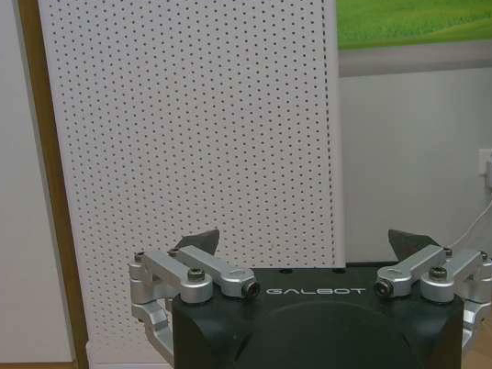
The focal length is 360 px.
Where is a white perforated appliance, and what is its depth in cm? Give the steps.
Position in the image: (187, 113)
Edges: (59, 142), (338, 132)
Size in the image = √((338 − 59)² + (142 − 132)²) = 279 px
Physical size ≈ 53.6 cm
Depth = focal length × physical size ÷ size in the image = 360 × 53.6 ÷ 279 = 69.2 cm
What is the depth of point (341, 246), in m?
0.70
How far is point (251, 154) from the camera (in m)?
0.67
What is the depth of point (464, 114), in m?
1.13
